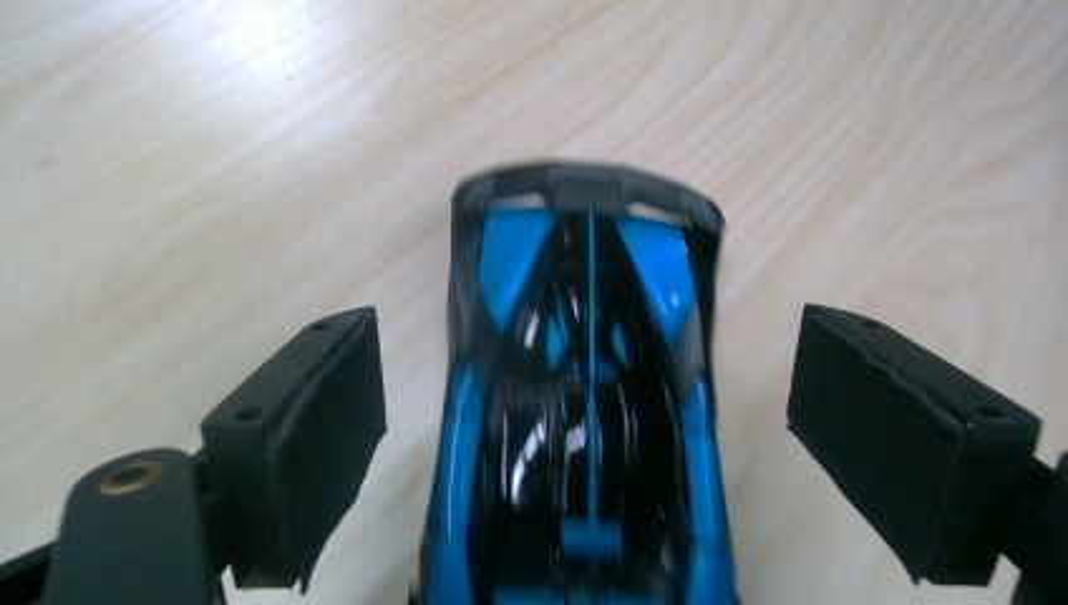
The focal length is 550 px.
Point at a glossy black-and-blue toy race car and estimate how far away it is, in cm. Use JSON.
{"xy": [575, 518], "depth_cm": 10.9}
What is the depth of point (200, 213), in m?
0.161
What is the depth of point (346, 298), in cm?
15.5
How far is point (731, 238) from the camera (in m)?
0.177
